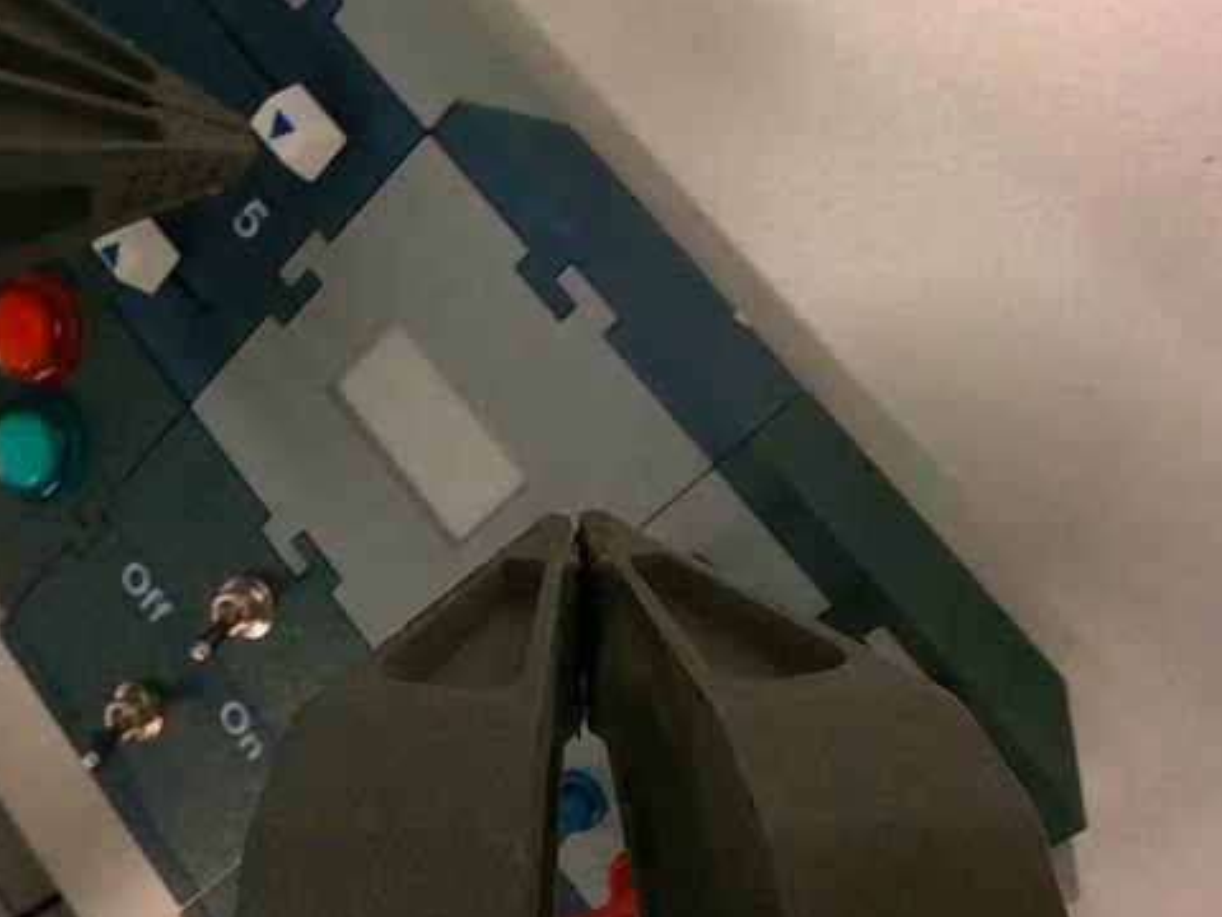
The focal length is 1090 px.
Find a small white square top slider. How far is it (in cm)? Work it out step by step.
Location: (294, 123)
Opposite edges: (267, 99), (330, 162)
Size in the image = sqrt((330 - 267)**2 + (162 - 99)**2) = 89 px
Real size ~ 2.0 cm
Depth = focal length * real size / size in the image = 1090 * 2.0 / 89 = 24.5 cm
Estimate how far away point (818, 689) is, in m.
0.086
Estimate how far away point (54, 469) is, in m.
0.298
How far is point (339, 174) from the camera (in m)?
0.258
